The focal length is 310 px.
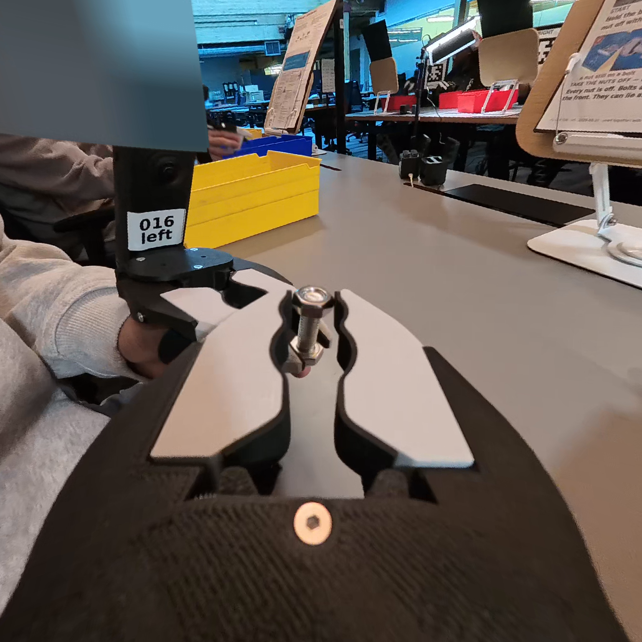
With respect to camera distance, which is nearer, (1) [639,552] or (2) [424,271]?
(1) [639,552]

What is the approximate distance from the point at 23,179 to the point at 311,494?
1.03m

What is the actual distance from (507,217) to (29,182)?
1.10 m

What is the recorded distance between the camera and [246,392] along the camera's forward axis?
79 millimetres

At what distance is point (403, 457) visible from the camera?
6.6 cm

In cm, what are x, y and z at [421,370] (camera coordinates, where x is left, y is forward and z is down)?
(-2.8, 8.8, 1.4)

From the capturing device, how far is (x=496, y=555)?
4.9 cm

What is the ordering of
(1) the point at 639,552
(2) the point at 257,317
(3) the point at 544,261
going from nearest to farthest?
(2) the point at 257,317, (1) the point at 639,552, (3) the point at 544,261

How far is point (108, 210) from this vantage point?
0.87 m

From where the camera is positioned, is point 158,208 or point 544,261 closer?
point 158,208

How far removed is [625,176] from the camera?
63.39 inches

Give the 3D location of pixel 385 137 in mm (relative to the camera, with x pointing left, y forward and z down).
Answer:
(-650, 3029, -1846)

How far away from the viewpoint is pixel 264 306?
0.11 metres

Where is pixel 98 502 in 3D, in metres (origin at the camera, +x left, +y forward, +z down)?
(0.040, 0.057, 0.033)

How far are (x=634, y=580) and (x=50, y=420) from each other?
0.39m

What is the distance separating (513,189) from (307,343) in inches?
27.95

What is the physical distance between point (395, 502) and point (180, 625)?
1.37 inches

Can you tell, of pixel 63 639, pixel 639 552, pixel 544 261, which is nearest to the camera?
pixel 63 639

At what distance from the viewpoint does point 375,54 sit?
2335 millimetres

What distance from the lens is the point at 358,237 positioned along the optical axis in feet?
1.70

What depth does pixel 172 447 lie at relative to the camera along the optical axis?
66 millimetres

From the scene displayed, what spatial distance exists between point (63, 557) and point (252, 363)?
2.00 inches

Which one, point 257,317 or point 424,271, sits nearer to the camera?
point 257,317
